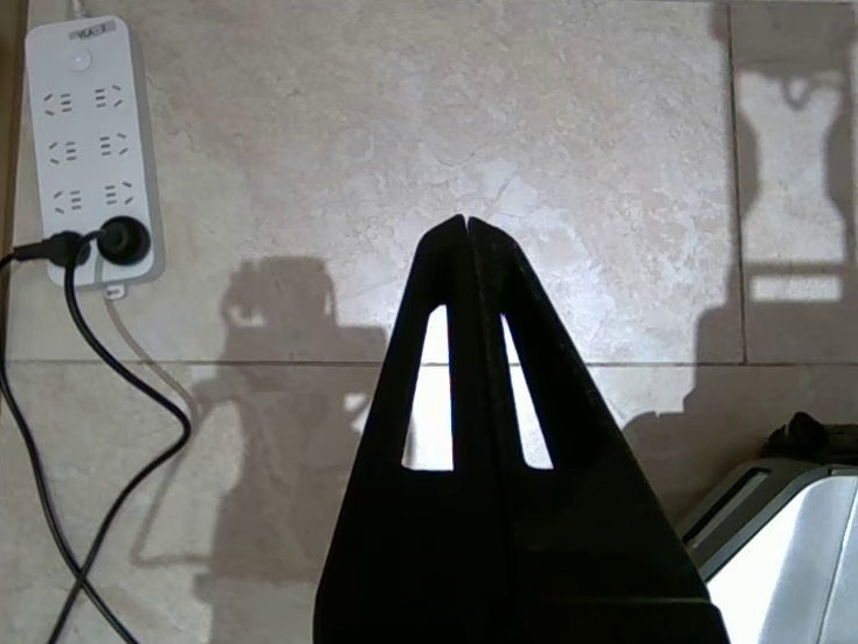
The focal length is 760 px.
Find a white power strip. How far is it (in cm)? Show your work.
Pixel: (87, 85)
Edge pixels: (80, 20), (108, 285)
Size in pixels = sqrt((108 - 80)**2 + (285 - 20)**2) = 266 px
Physical size ~ 22.6 cm
Distance = focal length * physical size / size in pixels = 760 * 22.6 / 266 = 64.6 cm
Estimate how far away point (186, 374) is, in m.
0.646
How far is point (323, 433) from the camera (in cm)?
64.4
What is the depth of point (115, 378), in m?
0.644
